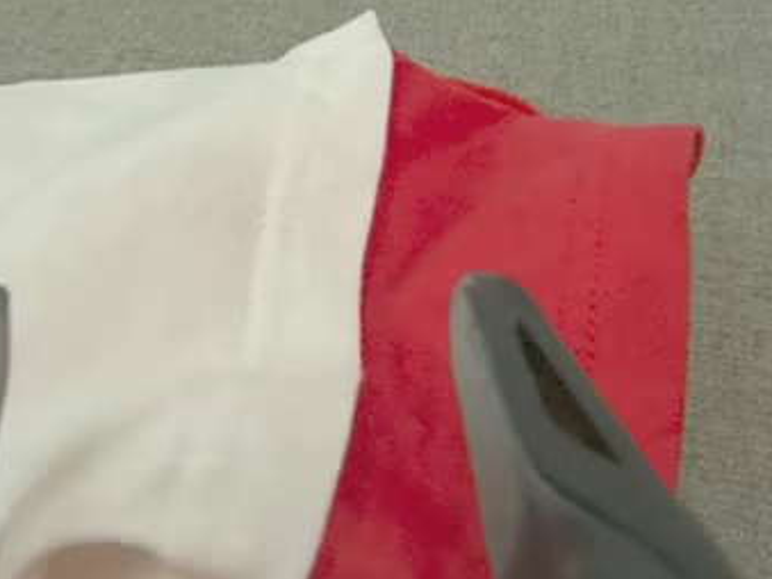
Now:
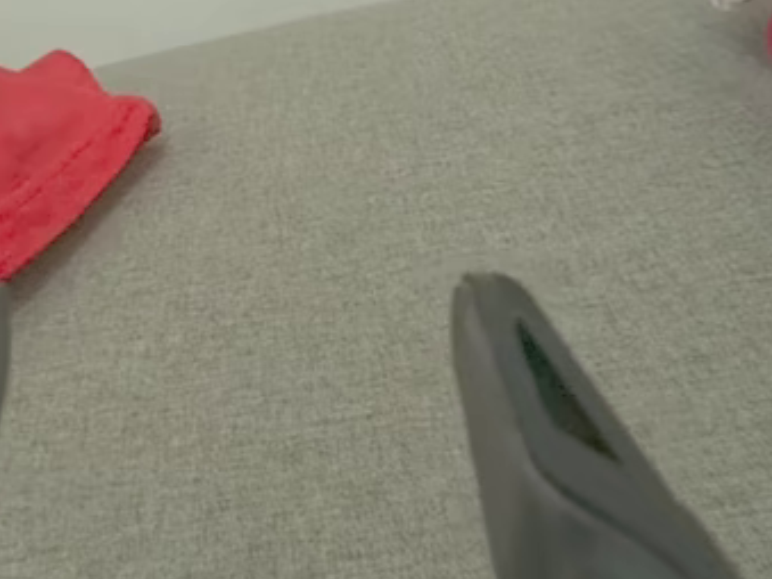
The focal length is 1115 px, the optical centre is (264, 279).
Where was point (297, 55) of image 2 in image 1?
out of view
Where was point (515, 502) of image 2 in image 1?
on the gripper
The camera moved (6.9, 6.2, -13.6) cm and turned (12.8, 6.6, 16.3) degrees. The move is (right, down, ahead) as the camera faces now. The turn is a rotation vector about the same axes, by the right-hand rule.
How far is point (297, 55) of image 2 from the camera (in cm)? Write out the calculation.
Match in image 1: out of view, so can't triangulate
Depth: about 41.4 cm
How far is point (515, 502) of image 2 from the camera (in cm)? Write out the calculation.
Match in image 1: it moves with the camera, so can't triangulate
Depth: about 8.9 cm
